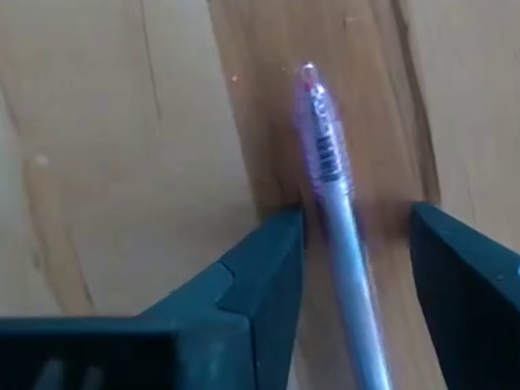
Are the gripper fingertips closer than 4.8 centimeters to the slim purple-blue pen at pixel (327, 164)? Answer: Yep
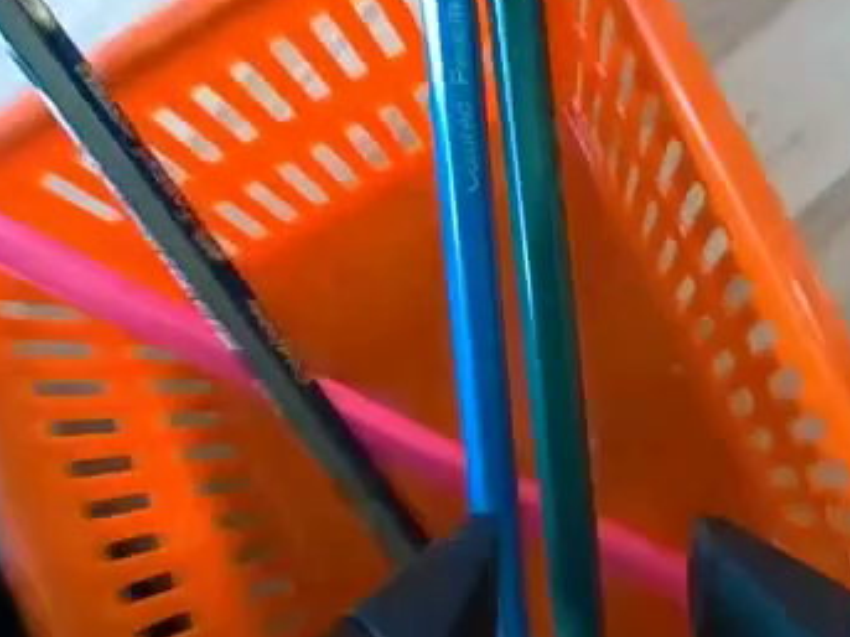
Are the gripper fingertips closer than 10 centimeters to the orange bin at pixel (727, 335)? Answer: Yep
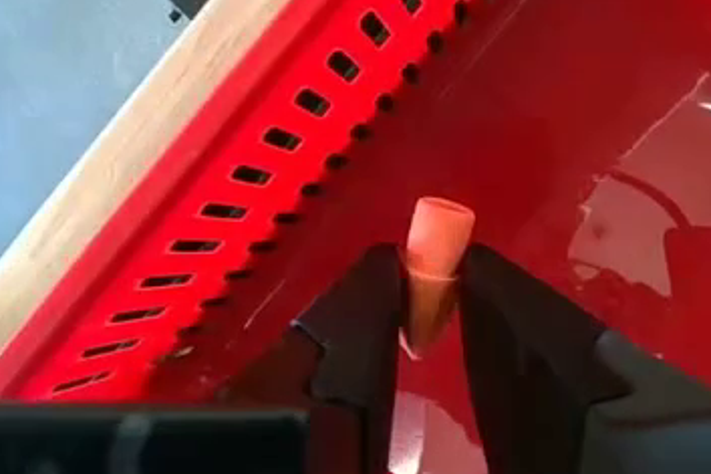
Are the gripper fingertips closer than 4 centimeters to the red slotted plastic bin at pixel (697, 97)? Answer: Nope
